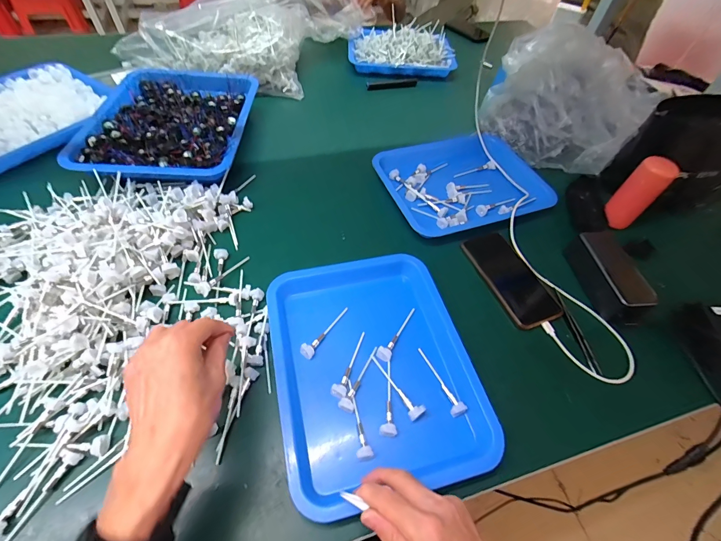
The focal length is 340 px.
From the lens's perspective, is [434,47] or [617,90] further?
[434,47]

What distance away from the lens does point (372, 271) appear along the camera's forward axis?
492 mm

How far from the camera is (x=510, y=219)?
0.57 metres

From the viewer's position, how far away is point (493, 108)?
75.7 centimetres

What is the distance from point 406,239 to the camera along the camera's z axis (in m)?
0.57

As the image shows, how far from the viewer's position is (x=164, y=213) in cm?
48.9

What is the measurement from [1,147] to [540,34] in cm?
106.3

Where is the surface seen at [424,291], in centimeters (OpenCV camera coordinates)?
(8.9, 3.0, 47.8)

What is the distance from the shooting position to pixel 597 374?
0.44 meters

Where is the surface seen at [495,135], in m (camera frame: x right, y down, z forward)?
(0.283, -0.283, 0.719)

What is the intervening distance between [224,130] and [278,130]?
25.2 centimetres

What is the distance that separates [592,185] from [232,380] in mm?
719

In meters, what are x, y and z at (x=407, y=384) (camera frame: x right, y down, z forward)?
(0.057, 0.136, 0.411)

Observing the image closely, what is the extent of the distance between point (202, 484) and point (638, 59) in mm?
2927

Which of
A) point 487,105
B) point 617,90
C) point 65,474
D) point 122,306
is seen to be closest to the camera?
point 65,474

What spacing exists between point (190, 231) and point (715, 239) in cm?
90.5

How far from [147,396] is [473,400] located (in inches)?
12.68

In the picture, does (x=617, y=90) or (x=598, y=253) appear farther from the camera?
(x=617, y=90)

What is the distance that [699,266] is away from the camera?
62.2 centimetres

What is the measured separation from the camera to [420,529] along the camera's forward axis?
260 millimetres

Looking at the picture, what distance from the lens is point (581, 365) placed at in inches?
17.60

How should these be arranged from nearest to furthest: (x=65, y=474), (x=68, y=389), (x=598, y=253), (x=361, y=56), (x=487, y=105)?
1. (x=65, y=474)
2. (x=68, y=389)
3. (x=598, y=253)
4. (x=487, y=105)
5. (x=361, y=56)
